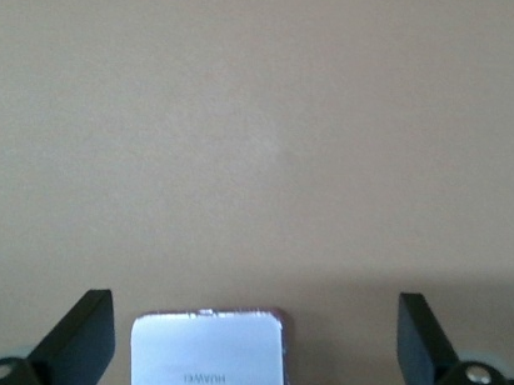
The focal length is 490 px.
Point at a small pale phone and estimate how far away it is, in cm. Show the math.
Position in the image: (206, 366)
Edge pixels: (131, 367), (284, 367)
Size in pixels = 284 - 131 = 153 px
Physical size ≈ 7.3 cm
Depth = focal length × physical size / size in pixels = 490 × 7.3 / 153 = 23.4 cm
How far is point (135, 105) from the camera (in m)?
0.267
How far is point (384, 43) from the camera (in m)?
0.264
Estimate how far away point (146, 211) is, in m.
0.257
